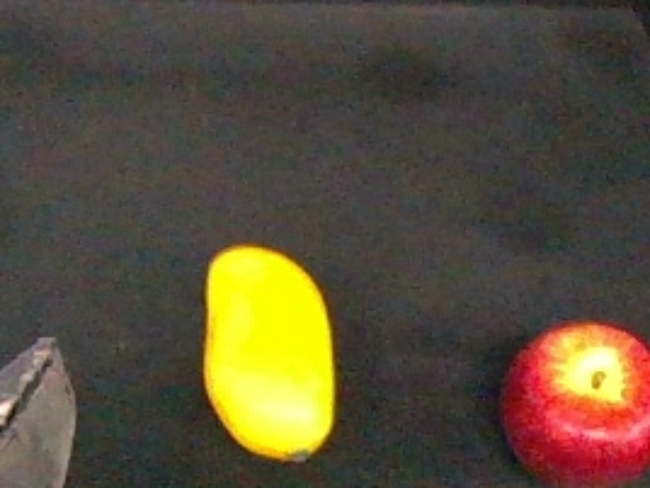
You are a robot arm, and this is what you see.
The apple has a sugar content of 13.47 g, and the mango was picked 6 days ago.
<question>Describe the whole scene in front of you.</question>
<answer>A yellow mango and a red apple with a yellow patch around its stem hollow rest on a dark, nearly black surface. The mango is left of centre and the apple is at the right edge, partly cut off. A grey, pointed gripper finger pokes in at the lower left.</answer>
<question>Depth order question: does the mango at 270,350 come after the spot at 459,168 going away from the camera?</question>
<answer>No.</answer>
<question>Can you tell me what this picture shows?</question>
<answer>It shows a mango and an apple lying apart on a dark surface, with part of your gripper visible at the lower left.</answer>
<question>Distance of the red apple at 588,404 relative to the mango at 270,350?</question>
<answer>150 millimeters.</answer>
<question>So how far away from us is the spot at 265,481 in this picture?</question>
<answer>482 millimeters.</answer>
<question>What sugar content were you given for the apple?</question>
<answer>The apple's sugar content is 13.47 g.</answer>
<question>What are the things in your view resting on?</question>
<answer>A dark, nearly black surface</answer>
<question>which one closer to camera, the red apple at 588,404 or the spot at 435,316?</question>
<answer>The red apple at 588,404.</answer>
